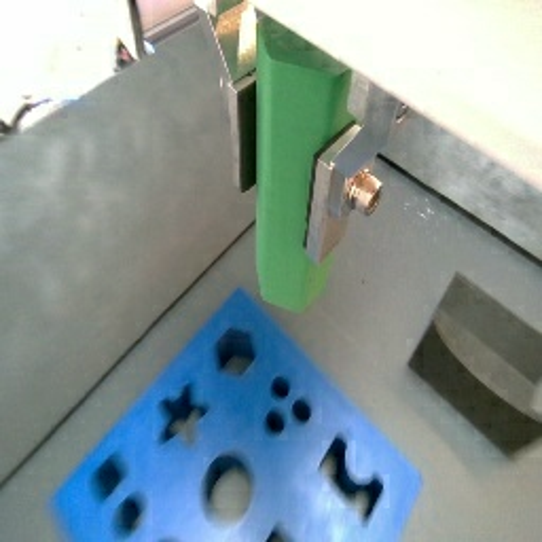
depth of the surface at column 301, row 66: 10.9 cm
the surface at column 284, row 202 distance from viewpoint: 14.6 cm
the surface at column 174, row 134 observed depth: 41.6 cm
distance camera to the surface at column 320, row 498: 27.9 cm
